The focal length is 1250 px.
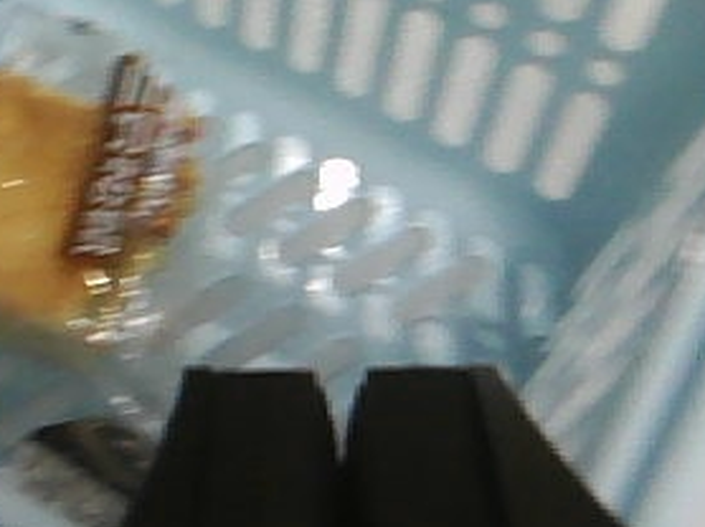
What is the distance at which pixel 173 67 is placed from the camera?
1.446 ft

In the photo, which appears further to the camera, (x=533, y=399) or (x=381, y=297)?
(x=381, y=297)

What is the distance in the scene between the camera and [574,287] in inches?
15.71

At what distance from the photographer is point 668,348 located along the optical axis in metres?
0.213

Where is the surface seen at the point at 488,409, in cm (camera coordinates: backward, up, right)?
(-10.4, -1.2, 1.1)

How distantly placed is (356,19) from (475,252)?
8.9 cm

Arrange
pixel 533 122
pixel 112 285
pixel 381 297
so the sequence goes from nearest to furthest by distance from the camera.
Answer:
pixel 112 285 < pixel 533 122 < pixel 381 297

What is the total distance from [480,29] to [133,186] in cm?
11.0

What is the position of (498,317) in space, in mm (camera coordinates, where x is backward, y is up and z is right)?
(-409, -17, 47)

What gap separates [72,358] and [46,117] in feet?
0.240

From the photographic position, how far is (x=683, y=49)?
0.319 metres

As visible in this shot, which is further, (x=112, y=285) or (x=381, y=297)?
(x=381, y=297)

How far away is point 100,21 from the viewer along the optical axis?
0.447 metres

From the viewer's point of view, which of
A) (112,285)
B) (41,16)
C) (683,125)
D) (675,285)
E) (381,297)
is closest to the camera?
(675,285)

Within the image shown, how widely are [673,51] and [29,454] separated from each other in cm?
19.6

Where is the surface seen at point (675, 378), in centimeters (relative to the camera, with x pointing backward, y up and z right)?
(-21.0, -1.9, 5.3)

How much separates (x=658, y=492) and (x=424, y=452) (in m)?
0.108

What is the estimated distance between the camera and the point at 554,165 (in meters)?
0.392

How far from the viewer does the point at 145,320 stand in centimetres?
39.7

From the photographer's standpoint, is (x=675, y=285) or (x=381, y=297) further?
(x=381, y=297)

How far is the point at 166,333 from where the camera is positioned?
0.397 metres

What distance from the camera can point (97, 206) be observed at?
14.04 inches

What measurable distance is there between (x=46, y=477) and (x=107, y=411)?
64 millimetres
